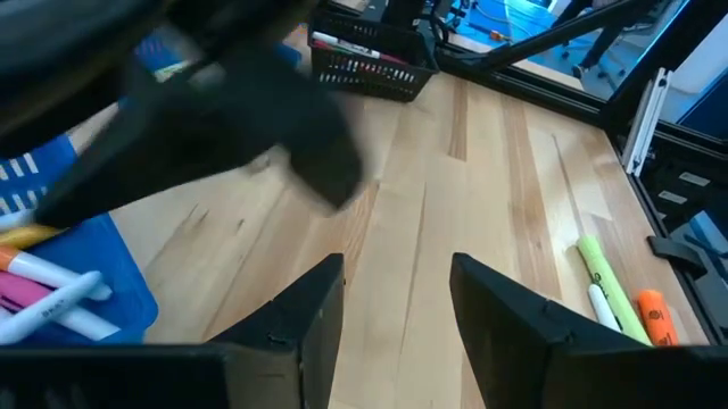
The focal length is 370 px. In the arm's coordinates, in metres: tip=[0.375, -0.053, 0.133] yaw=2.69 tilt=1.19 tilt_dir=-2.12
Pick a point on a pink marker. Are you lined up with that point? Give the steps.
Pink marker: at (21, 290)
Going straight down, the gripper lands: below the image
Error right in the image ≈ -0.176 m
Error up in the image ≈ 0.048 m
Image right, in the arm's axes = (cos(yaw), sin(yaw)) = (cos(2.69), sin(2.69)) = (-0.900, 0.436)
Image up, in the arm's axes = (-sin(yaw), cos(yaw)) = (-0.436, -0.900)
Move = error right * image right + error up * image up = -0.176 * (-0.900, 0.436) + 0.048 * (-0.436, -0.900) = (0.137, -0.120) m
New position = tip + move = (0.375, -0.053) + (0.137, -0.120) = (0.512, -0.173) m
Distance to move = sqrt(0.137^2 + (-0.120)^2) = 0.182 m
Lined up (within 0.02 m)? 0.182 >= 0.02, so no
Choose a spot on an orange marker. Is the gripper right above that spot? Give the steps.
Orange marker: at (653, 307)
Going straight down, the gripper lands: below the image
Error right in the image ≈ 0.268 m
Error up in the image ≈ 0.103 m
Image right, in the arm's axes = (cos(yaw), sin(yaw)) = (cos(2.69), sin(2.69)) = (-0.900, 0.436)
Image up, in the arm's axes = (-sin(yaw), cos(yaw)) = (-0.436, -0.900)
Move = error right * image right + error up * image up = 0.268 * (-0.900, 0.436) + 0.103 * (-0.436, -0.900) = (-0.286, 0.024) m
New position = tip + move = (0.375, -0.053) + (-0.286, 0.024) = (0.089, -0.029) m
Distance to move = sqrt((-0.286)^2 + 0.024^2) = 0.287 m
Lined up (within 0.02 m)? 0.287 >= 0.02, so no
